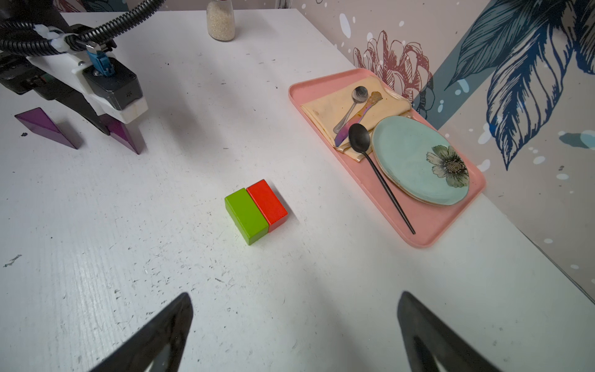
For alignment with the teal plate seen at (420, 161), the direction of travel is right.
Compared with the fingertips, the pink tray seen at (430, 219) sits off to the side by 22.6 cm right.
The remaining forward travel before the fingers are even with the teal plate seen at (420, 161) is 32.4 cm.
